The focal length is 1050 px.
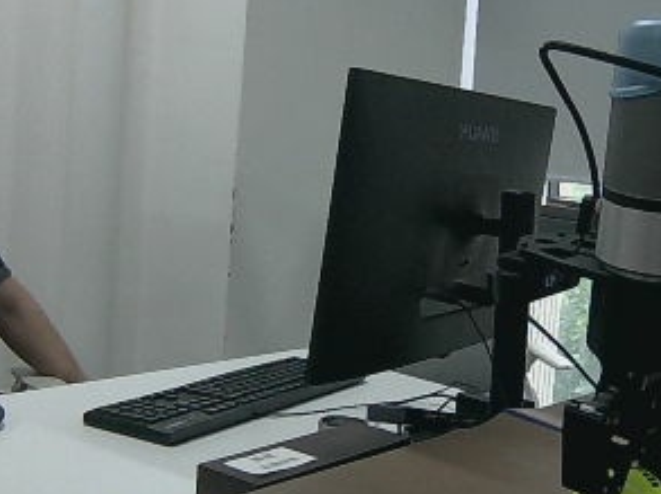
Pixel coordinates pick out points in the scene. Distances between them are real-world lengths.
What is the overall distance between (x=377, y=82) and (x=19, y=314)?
122.4 cm

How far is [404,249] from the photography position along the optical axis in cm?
113.0

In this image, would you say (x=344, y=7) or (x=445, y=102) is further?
(x=344, y=7)

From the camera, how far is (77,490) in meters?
1.10

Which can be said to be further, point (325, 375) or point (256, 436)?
point (256, 436)

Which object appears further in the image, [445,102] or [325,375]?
[445,102]

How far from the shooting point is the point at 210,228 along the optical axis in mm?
2494

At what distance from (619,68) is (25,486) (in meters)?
0.79

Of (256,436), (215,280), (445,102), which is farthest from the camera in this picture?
(215,280)

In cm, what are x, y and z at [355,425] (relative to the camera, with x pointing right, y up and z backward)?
(2.8, -19.5, -115.6)

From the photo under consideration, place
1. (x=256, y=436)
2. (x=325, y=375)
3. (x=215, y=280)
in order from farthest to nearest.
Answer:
(x=215, y=280) > (x=256, y=436) > (x=325, y=375)

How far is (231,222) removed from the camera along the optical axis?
244.3cm

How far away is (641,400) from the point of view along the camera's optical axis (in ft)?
1.94

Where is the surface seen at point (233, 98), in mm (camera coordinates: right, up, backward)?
(-218, 340, -2429)

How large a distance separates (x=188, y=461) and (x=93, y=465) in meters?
0.10

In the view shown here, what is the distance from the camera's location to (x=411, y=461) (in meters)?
0.92

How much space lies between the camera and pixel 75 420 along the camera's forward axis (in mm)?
1350

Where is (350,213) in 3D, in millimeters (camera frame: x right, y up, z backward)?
(20, 33, -1034)

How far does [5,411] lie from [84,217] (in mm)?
1354

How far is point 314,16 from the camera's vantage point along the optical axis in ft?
8.36

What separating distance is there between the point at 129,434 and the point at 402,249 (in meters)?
0.42

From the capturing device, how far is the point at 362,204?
105.0 cm

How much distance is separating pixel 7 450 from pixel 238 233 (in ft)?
4.18
